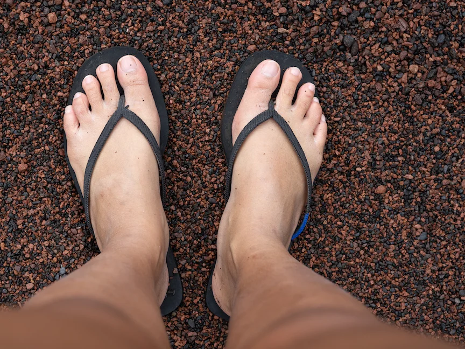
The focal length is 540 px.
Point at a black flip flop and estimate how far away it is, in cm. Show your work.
Location: (143, 129)
Endpoints: (107, 49), (167, 313)
Size in the image = sqrt((167 - 107)^2 + (313 - 49)^2) = 271 px
Physical size ≈ 24.5 cm
Depth = focal length * physical size / size in the image = 540 * 24.5 / 271 = 48.8 cm
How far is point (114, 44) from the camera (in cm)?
49.1
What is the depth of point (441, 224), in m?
0.495
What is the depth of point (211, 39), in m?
0.487
